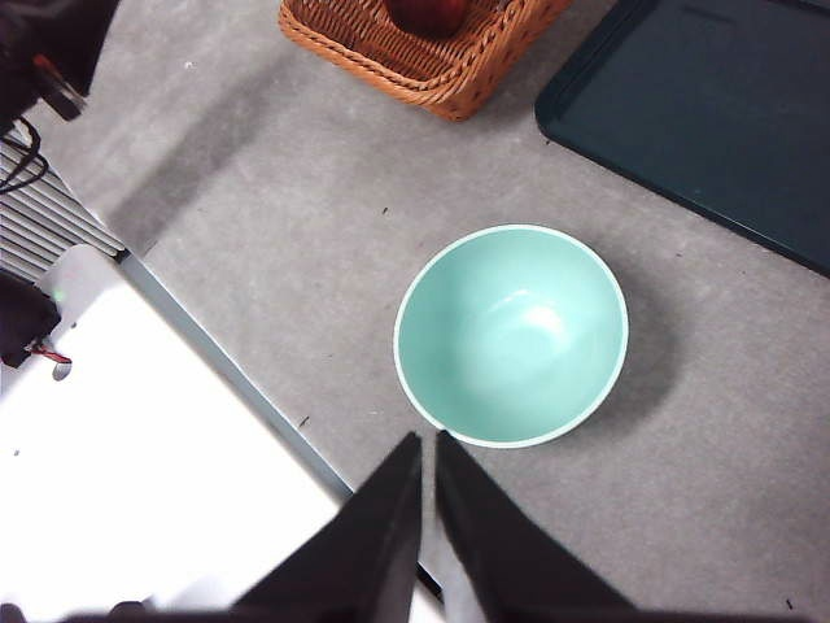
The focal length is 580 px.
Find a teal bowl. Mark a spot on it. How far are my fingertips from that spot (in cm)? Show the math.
Where the fingertips would meet: at (430, 450), depth: about 12.3 cm
Teal bowl: at (511, 325), depth: about 35.4 cm
Ahead = object depth - fingertip depth = 35.4 - 12.3 = 23.1 cm
Right of the fingertips: about 5.1 cm
Down from the fingertips: about -2.0 cm
Straight-line distance = sqrt(ahead^2 + right^2 + down^2) = sqrt(23.1^2 + 5.1^2 + (-2.0)^2) = 23.7 cm
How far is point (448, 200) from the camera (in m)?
0.41
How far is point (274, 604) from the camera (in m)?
0.07
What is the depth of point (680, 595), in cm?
27.5
